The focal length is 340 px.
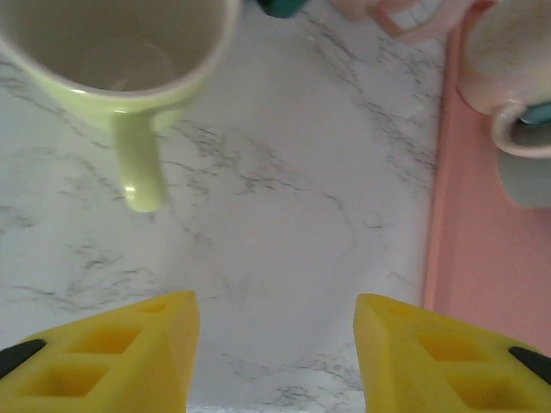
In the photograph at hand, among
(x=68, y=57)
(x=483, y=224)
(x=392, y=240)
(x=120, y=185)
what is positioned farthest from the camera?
(x=483, y=224)

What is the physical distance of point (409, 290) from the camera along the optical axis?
0.267 metres

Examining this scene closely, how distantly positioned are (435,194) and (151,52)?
23.4cm

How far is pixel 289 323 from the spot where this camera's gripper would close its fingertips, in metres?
0.147

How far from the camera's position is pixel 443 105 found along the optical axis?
0.280 m

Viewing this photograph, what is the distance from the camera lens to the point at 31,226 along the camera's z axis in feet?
0.602

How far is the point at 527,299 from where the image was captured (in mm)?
308

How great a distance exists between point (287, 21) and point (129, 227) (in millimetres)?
176

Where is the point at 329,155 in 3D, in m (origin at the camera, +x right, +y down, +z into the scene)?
(0.040, -0.036, 0.246)

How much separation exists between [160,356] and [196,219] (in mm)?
150

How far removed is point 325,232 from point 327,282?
3.6cm

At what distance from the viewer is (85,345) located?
6.7 cm

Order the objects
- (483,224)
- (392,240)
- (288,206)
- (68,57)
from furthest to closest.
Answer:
(483,224) > (392,240) > (288,206) > (68,57)

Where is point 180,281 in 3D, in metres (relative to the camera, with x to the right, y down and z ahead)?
(-0.058, 0.048, 0.209)

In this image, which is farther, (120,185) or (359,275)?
(359,275)

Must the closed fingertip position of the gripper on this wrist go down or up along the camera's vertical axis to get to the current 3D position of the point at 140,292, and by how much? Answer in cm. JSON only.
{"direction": "down", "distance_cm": 2.3}

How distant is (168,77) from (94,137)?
56mm

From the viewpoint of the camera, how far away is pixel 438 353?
0.228ft

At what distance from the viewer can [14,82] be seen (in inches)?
7.17

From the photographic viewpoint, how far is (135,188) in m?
0.121

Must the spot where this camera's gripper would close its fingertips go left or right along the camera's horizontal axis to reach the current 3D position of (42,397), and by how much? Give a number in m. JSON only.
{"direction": "left", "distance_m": 0.036}

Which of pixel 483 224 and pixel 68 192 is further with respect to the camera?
pixel 483 224

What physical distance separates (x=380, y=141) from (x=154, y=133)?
189 millimetres

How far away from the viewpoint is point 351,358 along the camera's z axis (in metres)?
0.248

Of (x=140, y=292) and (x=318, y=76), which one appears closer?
(x=140, y=292)

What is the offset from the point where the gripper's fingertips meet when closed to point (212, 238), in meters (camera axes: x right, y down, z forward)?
(-0.041, -0.008, 0.121)

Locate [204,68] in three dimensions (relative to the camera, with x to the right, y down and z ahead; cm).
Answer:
(-2.4, -4.6, 11.3)
